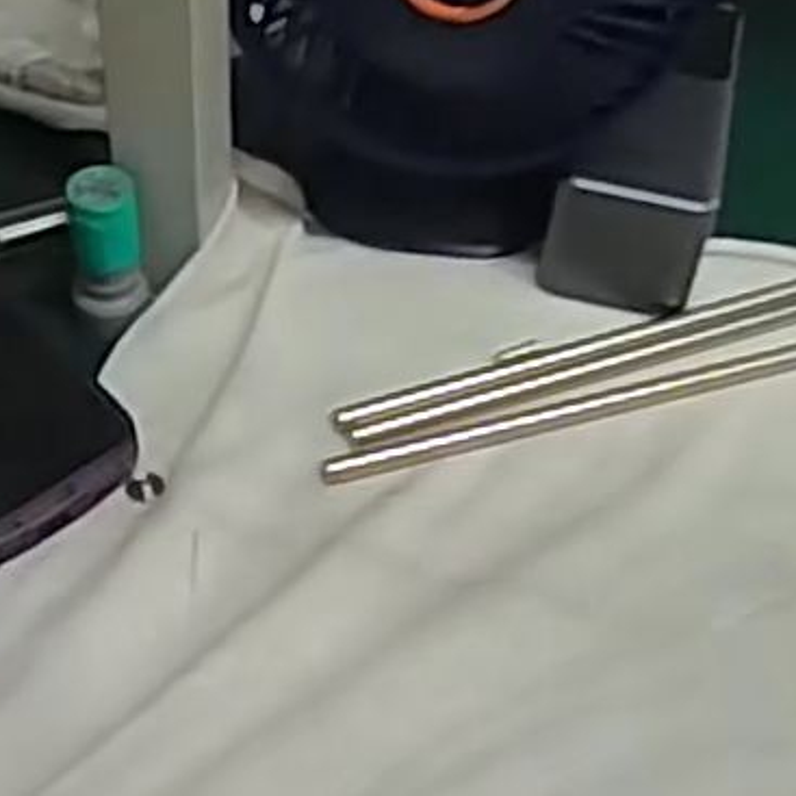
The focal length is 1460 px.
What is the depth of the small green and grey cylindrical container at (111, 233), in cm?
45.4
